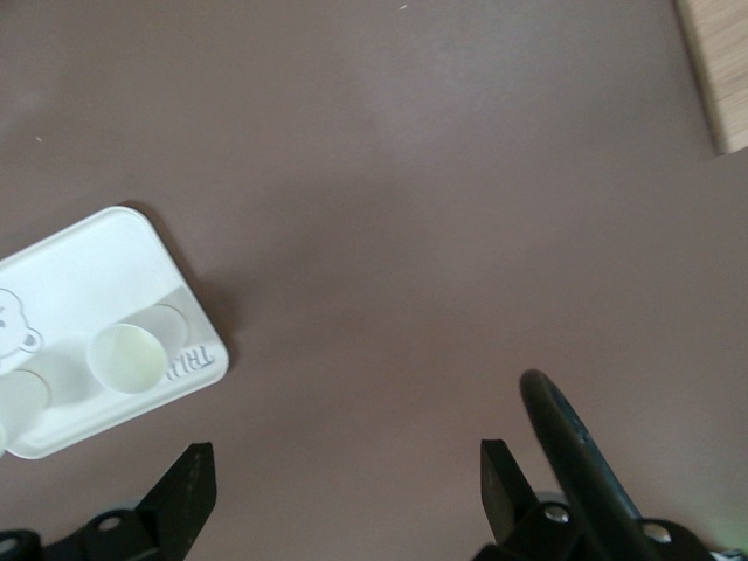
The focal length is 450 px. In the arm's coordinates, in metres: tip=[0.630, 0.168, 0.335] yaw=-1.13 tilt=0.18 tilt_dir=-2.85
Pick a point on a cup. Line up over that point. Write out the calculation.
Cup: pixel (126, 357)
Spot straight below the gripper: (371, 247)
Error right in the picture: about -0.239 m
Error up in the picture: about -0.090 m
Picture right, in the arm's axes = (cos(yaw), sin(yaw)) = (cos(-1.13), sin(-1.13)) = (0.427, -0.904)
Picture up, in the arm's axes = (-sin(yaw), cos(yaw)) = (0.904, 0.427)
Move = error right * picture right + error up * picture up = -0.239 * (0.427, -0.904) + (-0.090) * (0.904, 0.427) = (-0.183, 0.178) m
New position = tip + move = (0.630, 0.168) + (-0.183, 0.178) = (0.447, 0.346) m
Length of the move = sqrt((-0.183)^2 + 0.178^2) = 0.255 m
Lined up to begin with (within 0.02 m)? 0.255 >= 0.02, so no
